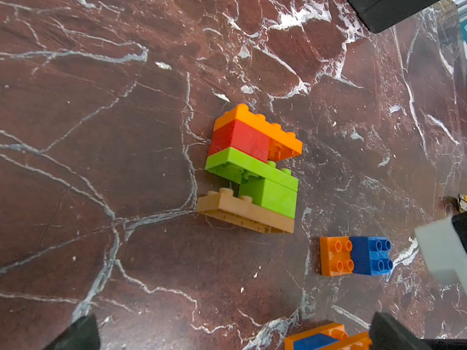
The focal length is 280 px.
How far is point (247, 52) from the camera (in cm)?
24.7
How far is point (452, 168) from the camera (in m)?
0.48
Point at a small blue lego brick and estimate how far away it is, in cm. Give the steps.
Location: (369, 249)
Endpoints: (352, 256), (388, 254)
Apparent size = √((388 − 352)² + (256 − 254)²) = 36 px
Actual size ≈ 3.5 cm
Distance = focal length × actual size ÷ apparent size = 280 × 3.5 ÷ 36 = 27.2 cm
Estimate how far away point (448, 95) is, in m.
0.53
